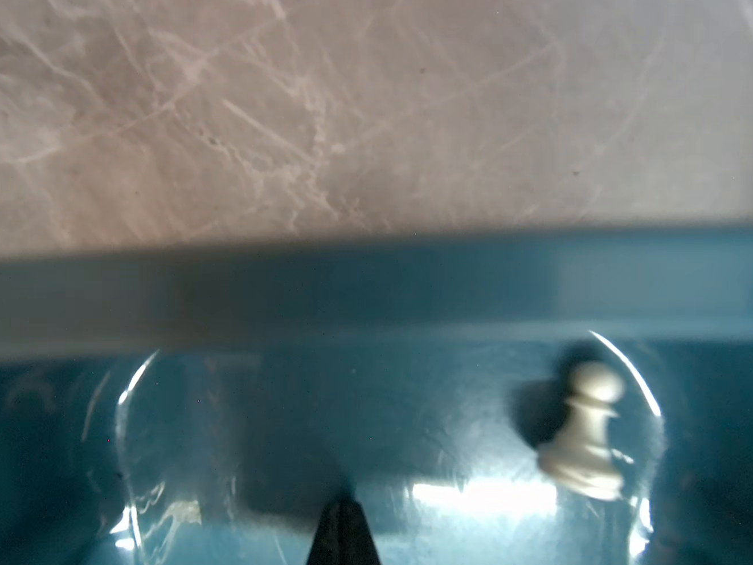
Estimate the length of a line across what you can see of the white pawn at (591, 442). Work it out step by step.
Actual size ~ 2.7 cm
Opposite edges: (574, 491), (617, 374)
Apparent size = sqrt((617 - 574)**2 + (491 - 374)**2) = 125 px
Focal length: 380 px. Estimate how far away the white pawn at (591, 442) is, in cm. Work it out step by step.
Depth = focal length * actual size / apparent size = 380 * 2.7 / 125 = 8.2 cm
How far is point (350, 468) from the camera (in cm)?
9.6
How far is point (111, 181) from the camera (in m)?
0.09
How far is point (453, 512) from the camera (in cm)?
9.7
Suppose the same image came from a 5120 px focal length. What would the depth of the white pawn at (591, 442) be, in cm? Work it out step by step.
Depth = focal length * actual size / apparent size = 5120 * 2.7 / 125 = 110.6 cm
